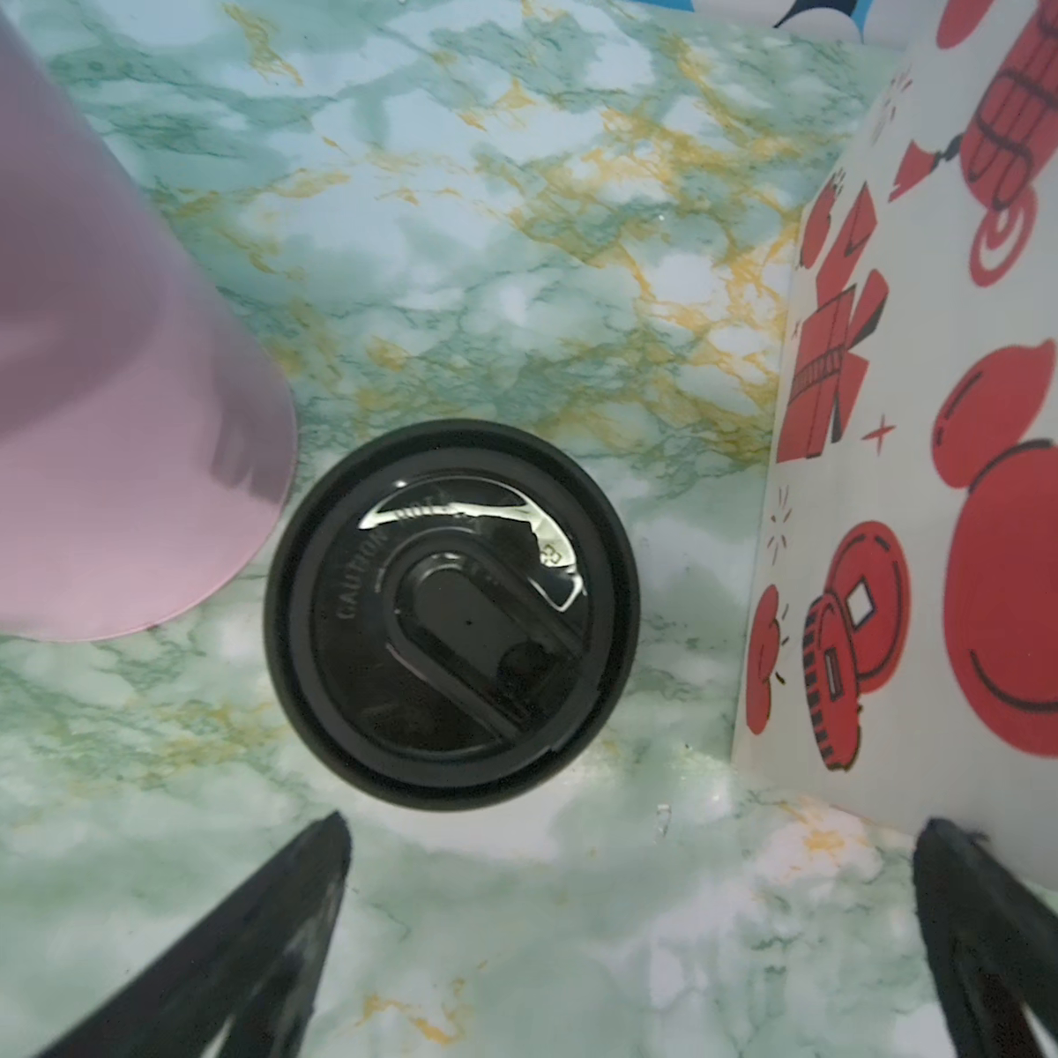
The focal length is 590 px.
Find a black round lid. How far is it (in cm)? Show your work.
Position in the image: (455, 592)
Edges: (265, 614), (637, 614)
Apparent size = 637 - 265 = 372 px
Actual size ~ 8.7 cm
Distance from the camera = focal length * actual size / apparent size = 590 * 8.7 / 372 = 13.8 cm
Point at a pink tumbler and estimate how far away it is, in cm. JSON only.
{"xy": [14, 409], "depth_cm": 9.2}
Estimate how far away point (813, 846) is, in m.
0.187
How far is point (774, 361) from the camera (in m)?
0.226
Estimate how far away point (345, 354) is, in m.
0.196
